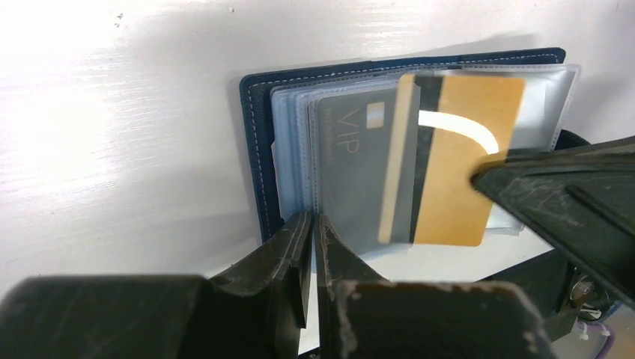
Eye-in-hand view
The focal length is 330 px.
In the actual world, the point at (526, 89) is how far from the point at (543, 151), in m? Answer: 0.032
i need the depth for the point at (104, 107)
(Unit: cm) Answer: 11.1
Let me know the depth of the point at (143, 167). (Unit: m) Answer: 0.123
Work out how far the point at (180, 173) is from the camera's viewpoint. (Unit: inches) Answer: 5.1
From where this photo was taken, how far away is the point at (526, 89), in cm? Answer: 14.1
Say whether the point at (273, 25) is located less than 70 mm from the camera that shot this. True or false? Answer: false
